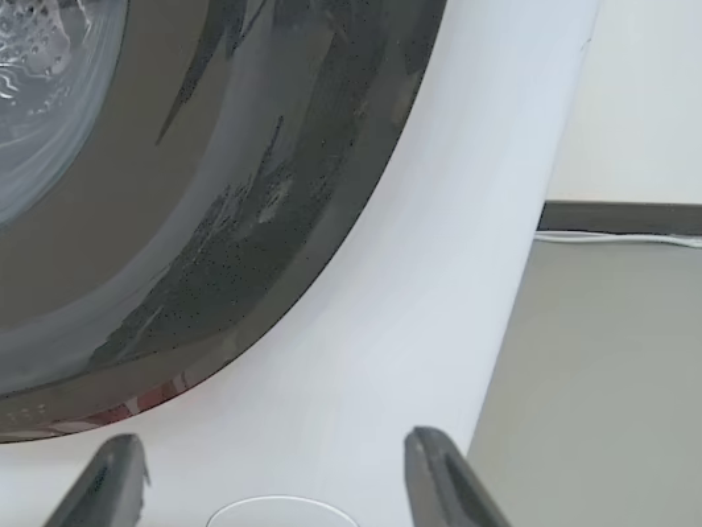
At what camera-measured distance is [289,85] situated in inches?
9.71

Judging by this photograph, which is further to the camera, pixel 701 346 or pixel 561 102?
pixel 701 346

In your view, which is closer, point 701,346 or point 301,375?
point 301,375

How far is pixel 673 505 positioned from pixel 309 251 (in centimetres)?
48.1

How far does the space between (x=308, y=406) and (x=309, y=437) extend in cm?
2.9

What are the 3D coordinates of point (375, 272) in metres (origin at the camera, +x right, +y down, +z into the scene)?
(0.010, 0.004, 0.317)

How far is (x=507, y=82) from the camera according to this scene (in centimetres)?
27.3

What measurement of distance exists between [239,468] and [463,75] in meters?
0.261

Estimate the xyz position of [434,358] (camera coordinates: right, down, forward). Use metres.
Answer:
(0.043, 0.050, 0.350)

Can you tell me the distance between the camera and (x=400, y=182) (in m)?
0.293

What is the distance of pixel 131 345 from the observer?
0.997ft

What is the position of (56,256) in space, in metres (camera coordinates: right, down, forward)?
(-0.135, -0.005, 0.287)

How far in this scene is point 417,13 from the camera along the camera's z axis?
0.764 ft

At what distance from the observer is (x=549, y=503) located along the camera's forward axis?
572 millimetres

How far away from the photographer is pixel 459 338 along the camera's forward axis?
34.4 cm

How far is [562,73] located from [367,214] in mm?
91

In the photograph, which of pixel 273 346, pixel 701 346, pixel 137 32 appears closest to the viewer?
pixel 137 32

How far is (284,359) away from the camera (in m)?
0.346

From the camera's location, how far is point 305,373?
351 mm

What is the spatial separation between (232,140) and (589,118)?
0.661 metres

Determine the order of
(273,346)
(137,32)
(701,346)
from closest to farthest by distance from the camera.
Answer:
1. (137,32)
2. (273,346)
3. (701,346)

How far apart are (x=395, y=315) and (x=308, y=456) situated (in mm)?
120
